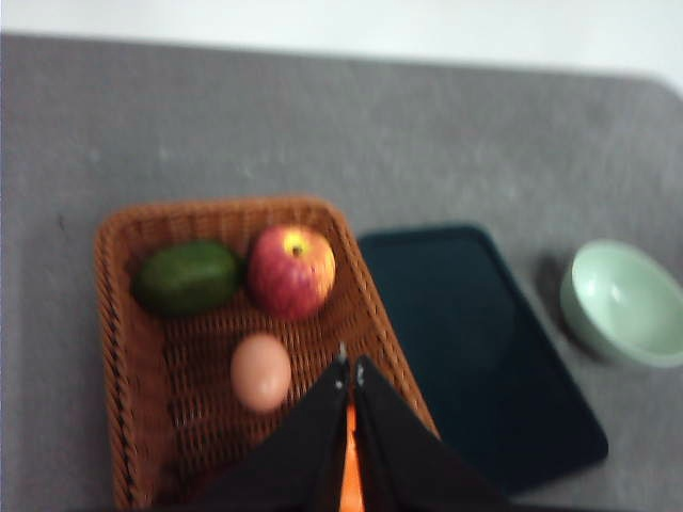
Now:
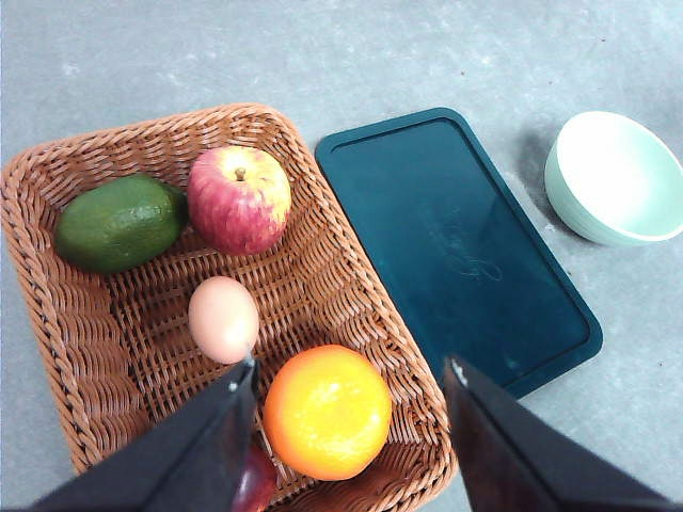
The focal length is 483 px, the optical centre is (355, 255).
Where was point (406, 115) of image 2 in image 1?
[439, 226]
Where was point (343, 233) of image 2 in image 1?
[376, 312]
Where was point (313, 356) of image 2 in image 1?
hidden
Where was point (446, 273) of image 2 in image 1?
[463, 368]
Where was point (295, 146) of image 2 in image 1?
[343, 237]
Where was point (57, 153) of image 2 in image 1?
[151, 215]
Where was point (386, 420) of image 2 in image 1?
hidden
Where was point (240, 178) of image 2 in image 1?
[296, 254]
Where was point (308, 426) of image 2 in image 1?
hidden
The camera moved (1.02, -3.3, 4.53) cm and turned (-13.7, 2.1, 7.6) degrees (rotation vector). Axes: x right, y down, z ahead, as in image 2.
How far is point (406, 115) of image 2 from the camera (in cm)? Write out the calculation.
Match in image 1: (439, 226)
Lens distortion: small
Corrected for the turn = (439, 226) rotated by (13.7, -2.1, -7.6) degrees = (412, 97)
Disparity in y = 97 - 115 = -18 px
Pixels from centre = 97 - 255 = -158 px
Depth = (focal length * move down - pixels from centre * move ahead) / disparity = (483 * (-3.3) - (-158) * 4.53) / (-18) = (-1593.9 - (-715.74)) / (-18) = -878.16 / (-18) = 48.8 cm
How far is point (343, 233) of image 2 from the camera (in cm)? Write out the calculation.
Match in image 1: (376, 312)
Lens distortion: small
Corrected for the turn = (376, 312) rotated by (13.7, -2.1, -7.6) degrees = (358, 194)
Disparity in y = 194 - 233 = -39 px
Pixels from centre = 194 - 255 = -61 px
Depth = (focal length * move down - pixels from centre * move ahead) / disparity = (483 * (-3.3) - (-61) * 4.53) / (-39) = (-1593.9 - (-276.33)) / (-39) = -1317.57 / (-39) = 33.8 cm
